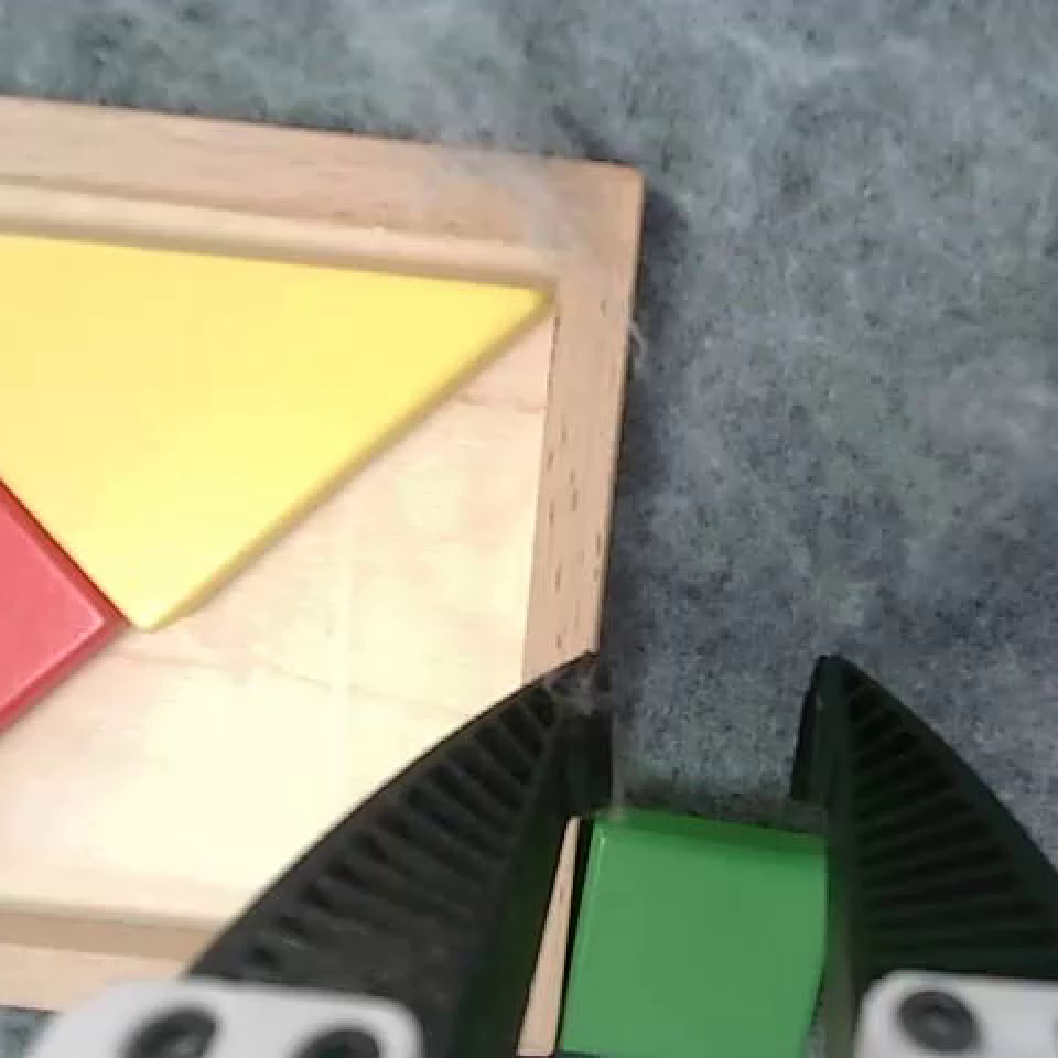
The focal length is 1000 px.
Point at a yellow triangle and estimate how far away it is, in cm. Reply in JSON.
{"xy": [210, 375], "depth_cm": 12.9}
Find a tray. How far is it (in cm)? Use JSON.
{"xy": [594, 397], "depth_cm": 13.0}
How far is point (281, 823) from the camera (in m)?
0.147
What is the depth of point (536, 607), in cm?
13.4
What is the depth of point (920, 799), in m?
0.101
